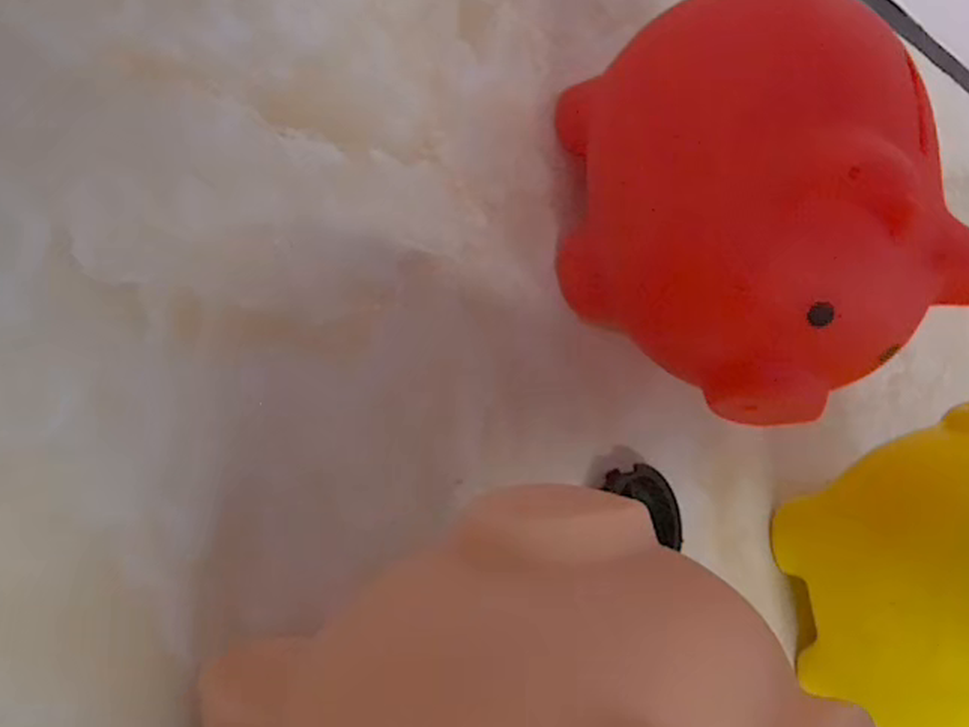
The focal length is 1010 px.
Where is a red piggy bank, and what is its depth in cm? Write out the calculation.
Pixel: (769, 244)
Opposite edges: (578, 313), (929, 99)
Size in pixels = sqrt((929 - 578)^2 + (313 - 99)^2) = 411 px
Real size ≈ 11.2 cm
Depth = focal length * real size / size in pixels = 1010 * 11.2 / 411 = 27.5 cm
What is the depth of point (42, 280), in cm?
18.9
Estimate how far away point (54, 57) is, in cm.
19.8
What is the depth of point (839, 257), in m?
0.253
